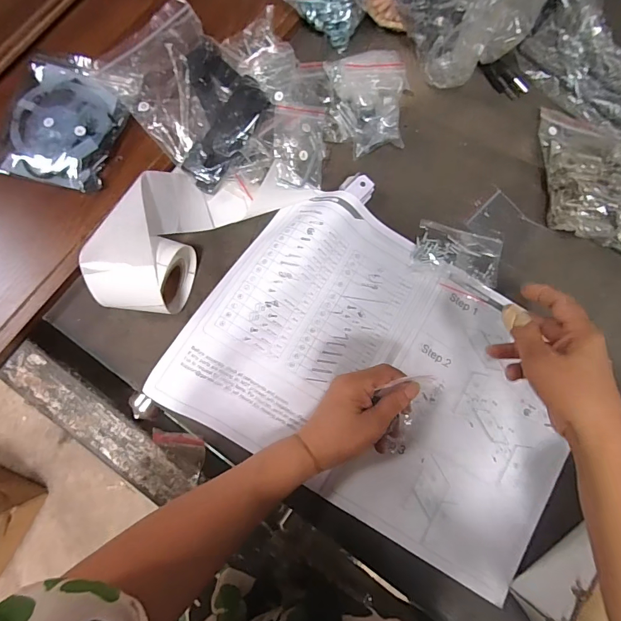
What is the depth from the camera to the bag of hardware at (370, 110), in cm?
44.4
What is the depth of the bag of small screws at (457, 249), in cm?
43.3
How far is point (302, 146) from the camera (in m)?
0.419
